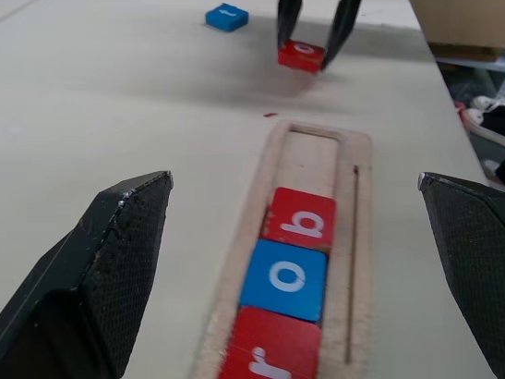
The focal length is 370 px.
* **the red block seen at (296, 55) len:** 34 millimeters
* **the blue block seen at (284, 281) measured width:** 31 millimeters
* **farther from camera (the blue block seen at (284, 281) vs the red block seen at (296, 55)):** the red block
